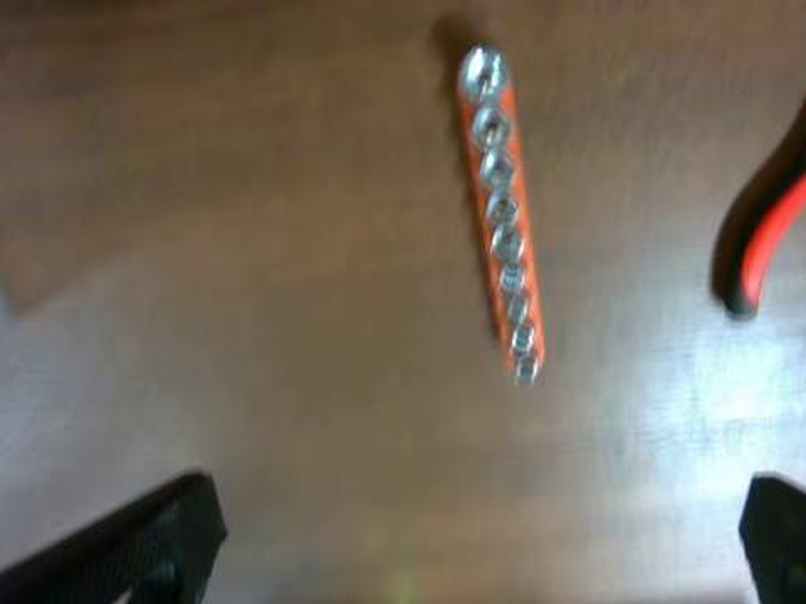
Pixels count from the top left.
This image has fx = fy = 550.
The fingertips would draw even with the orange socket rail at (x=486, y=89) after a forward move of 5 inches.
